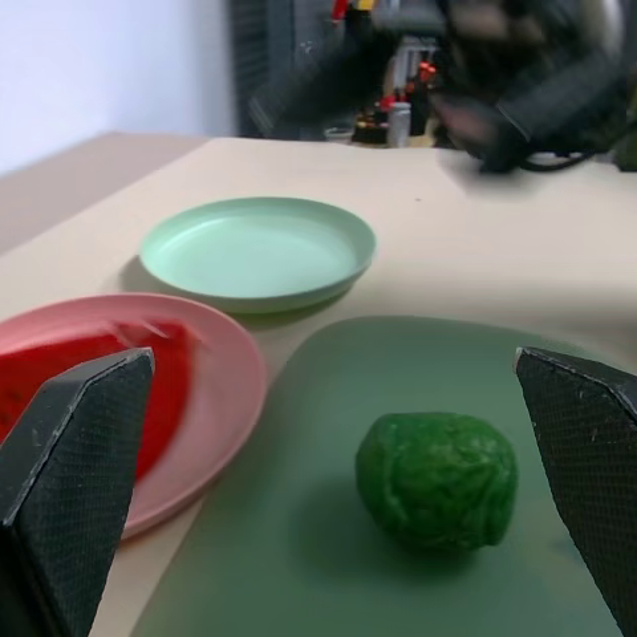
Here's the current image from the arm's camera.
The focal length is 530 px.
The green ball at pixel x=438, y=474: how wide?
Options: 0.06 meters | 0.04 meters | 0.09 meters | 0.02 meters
0.06 meters
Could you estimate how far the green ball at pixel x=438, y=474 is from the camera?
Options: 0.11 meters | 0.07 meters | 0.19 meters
0.19 meters
